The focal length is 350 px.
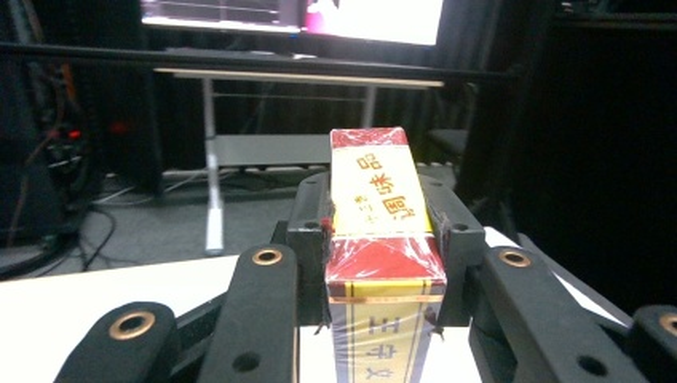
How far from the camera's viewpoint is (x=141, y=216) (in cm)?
161.7

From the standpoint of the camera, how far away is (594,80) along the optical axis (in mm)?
1063

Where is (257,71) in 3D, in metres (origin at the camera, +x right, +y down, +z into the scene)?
(-0.237, -0.354, 1.012)

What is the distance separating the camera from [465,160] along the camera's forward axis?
56.72 inches

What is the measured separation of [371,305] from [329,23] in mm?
1597

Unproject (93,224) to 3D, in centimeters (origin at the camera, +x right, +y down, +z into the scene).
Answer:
(-108.1, 14.2, 151.6)

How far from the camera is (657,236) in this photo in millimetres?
922

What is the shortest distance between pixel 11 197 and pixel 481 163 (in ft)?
5.680

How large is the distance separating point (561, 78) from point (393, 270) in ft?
4.558

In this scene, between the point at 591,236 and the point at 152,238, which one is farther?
the point at 152,238

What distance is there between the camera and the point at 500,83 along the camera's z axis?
49.31 inches

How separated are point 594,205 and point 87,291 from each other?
1.304 meters

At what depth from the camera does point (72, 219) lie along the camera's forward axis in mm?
1359

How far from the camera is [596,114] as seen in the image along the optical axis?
1068mm

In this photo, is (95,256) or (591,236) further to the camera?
(95,256)

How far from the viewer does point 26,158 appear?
1155mm

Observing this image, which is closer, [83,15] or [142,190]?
[83,15]

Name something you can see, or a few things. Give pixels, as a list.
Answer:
- box (382, 240)
